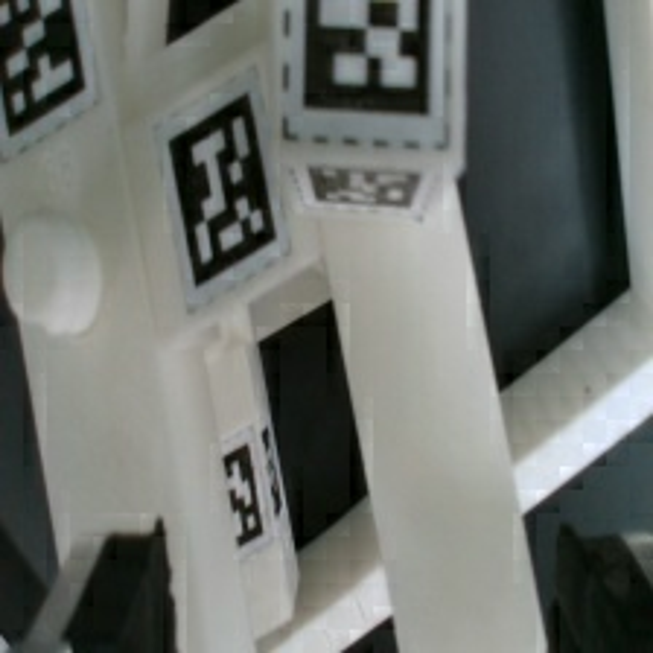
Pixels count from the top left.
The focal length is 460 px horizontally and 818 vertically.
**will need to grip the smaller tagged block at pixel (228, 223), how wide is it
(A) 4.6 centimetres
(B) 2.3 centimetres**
B

